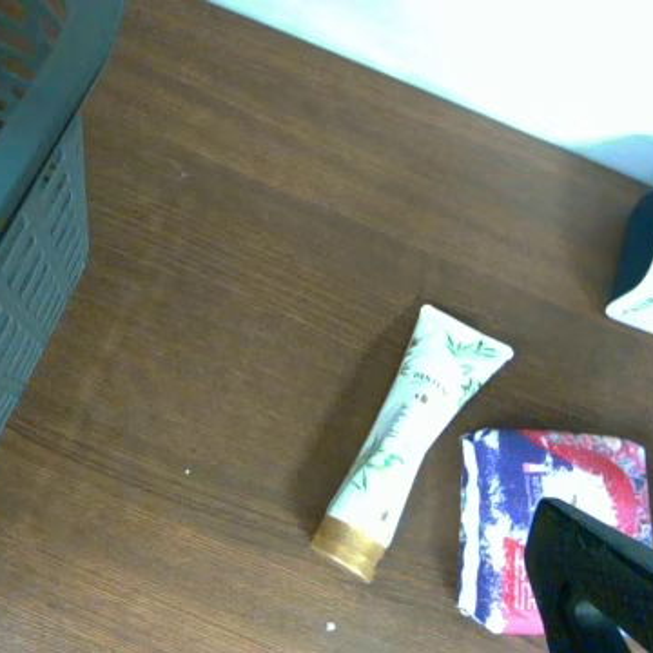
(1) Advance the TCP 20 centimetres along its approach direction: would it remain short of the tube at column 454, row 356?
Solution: Yep
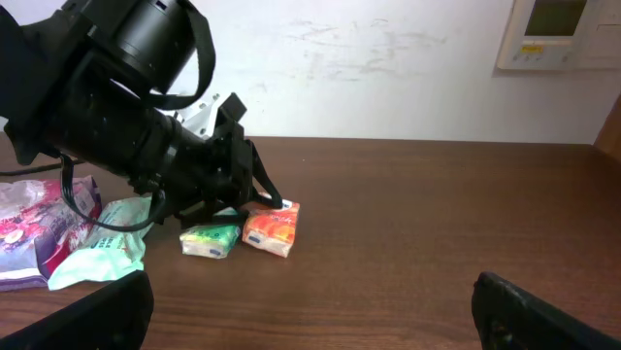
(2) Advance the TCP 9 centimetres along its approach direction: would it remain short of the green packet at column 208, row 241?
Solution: Yep
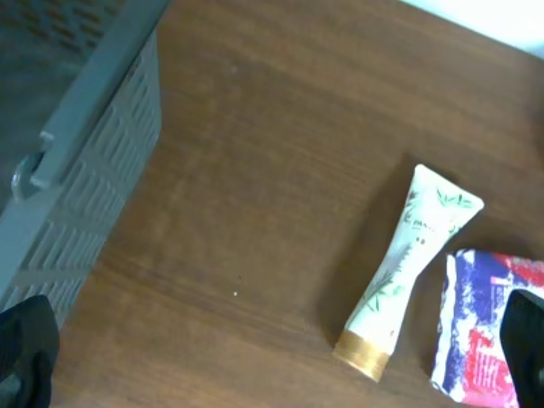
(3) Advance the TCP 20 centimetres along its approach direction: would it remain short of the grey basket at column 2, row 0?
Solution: Yep
